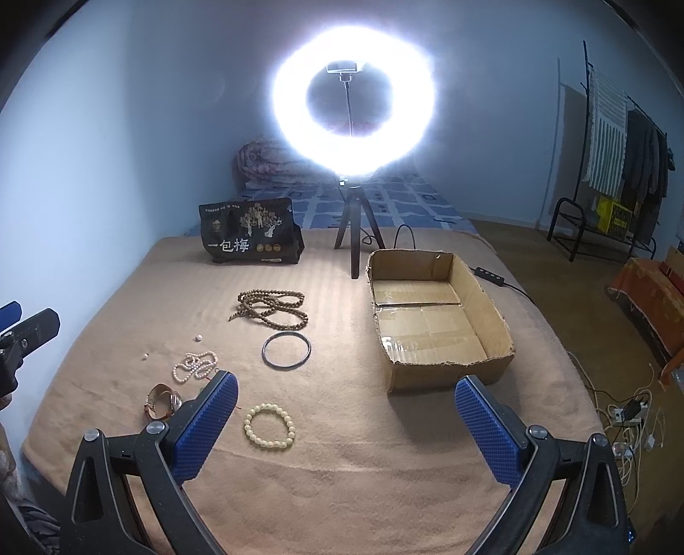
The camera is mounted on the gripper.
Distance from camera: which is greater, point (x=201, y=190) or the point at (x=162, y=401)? point (x=201, y=190)
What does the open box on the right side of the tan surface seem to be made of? It seems to be made of cardboard.
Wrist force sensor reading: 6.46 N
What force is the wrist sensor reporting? 6.46 N
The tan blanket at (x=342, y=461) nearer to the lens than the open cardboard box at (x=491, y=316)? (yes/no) yes
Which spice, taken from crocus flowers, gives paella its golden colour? Saffron
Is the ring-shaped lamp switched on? Yes, the ring lamp is glowing brightly.
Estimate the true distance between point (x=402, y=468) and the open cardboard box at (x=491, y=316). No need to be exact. 242 millimetres
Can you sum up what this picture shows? Bracelets and beads lie on a tan cover with an open box and a dark bag, in front of a lit ring light in a bedroom-like room, with blue-padded gripper jaws in the foreground.
